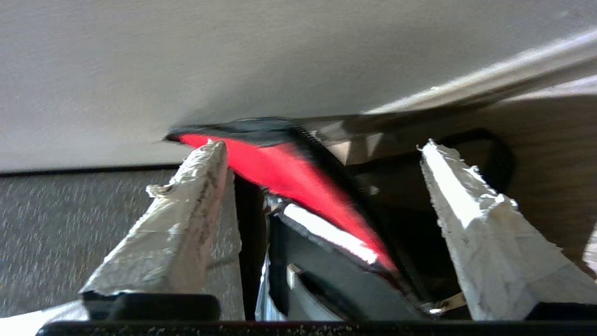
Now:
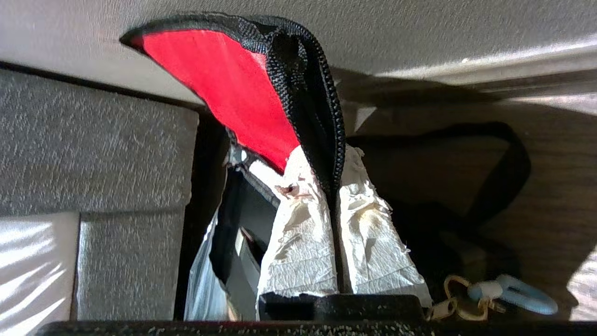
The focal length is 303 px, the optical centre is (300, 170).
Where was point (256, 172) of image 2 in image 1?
[291, 215]
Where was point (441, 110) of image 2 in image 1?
[434, 125]
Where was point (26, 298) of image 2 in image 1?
out of view
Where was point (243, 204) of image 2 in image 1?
[287, 243]
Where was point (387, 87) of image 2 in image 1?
[381, 118]
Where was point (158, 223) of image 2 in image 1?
[218, 274]
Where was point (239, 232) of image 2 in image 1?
[289, 268]
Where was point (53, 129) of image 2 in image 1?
[120, 213]
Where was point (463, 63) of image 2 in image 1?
[432, 90]
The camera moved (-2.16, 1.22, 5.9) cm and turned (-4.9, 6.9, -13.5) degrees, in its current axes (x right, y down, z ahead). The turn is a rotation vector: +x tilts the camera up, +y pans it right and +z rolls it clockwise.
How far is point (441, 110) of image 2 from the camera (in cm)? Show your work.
Match in image 1: (434, 125)
Lens distortion: small
Without the rotation = (434, 125) rotated by (4.9, -6.9, 13.5) degrees = (403, 129)
Parallax in x = 403 − 441 = -38 px
Pixels from centre = 403 − 300 = 103 px
Depth = (focal length × move right − pixels from centre × move ahead) / parallax = (303 × (-2.16) − 103 × 5.9) / (-38) = (-654.48 − 607.7) / (-38) = -1262.18 / (-38) = 33.2 cm
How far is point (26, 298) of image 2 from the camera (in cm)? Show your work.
Match in image 1: out of view, so can't triangulate
Depth ≈ 58.6 cm
